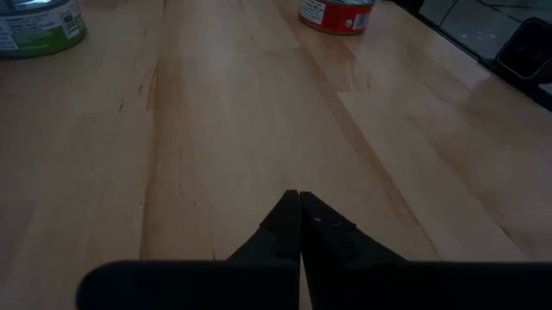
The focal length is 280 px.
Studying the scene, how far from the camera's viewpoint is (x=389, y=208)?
5.93 inches

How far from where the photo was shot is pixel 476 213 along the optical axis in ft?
0.513

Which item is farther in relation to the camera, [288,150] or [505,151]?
[505,151]

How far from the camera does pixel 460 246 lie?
0.459ft

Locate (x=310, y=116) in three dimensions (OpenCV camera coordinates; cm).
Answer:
(2.3, -2.9, 19.8)

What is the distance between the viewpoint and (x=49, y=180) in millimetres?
137

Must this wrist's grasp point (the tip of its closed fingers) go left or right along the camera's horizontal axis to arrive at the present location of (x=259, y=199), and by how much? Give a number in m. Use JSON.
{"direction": "left", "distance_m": 0.020}

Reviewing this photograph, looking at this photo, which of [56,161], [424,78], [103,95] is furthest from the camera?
[424,78]

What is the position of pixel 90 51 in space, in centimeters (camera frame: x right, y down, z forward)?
(-15.1, -8.6, 22.4)

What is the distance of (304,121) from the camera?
19.3 cm

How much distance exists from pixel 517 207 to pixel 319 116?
0.431 feet

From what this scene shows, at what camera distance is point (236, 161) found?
16.1 cm

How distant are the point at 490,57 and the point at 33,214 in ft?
1.370

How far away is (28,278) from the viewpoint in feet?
0.349

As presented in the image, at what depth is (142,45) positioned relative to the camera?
0.241m

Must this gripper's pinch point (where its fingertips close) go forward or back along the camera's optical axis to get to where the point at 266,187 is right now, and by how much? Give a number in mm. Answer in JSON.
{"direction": "forward", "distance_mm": 41}

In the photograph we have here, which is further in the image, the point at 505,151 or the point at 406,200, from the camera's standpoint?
the point at 505,151

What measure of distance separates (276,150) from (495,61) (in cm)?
27.0

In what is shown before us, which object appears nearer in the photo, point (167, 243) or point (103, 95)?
point (167, 243)

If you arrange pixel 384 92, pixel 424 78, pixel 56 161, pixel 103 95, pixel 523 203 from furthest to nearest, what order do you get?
pixel 424 78 → pixel 384 92 → pixel 103 95 → pixel 523 203 → pixel 56 161

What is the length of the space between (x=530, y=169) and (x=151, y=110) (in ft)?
0.850

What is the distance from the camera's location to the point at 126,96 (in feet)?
0.621

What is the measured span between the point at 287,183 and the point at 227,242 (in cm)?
4.6

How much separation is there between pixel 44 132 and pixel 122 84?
0.194 feet

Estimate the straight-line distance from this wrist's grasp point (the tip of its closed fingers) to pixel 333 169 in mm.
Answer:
62

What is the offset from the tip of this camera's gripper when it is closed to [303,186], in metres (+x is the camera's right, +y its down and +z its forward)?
(0.004, -0.003, 0.045)

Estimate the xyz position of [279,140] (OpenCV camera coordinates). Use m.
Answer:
(0.001, -0.011, 0.177)
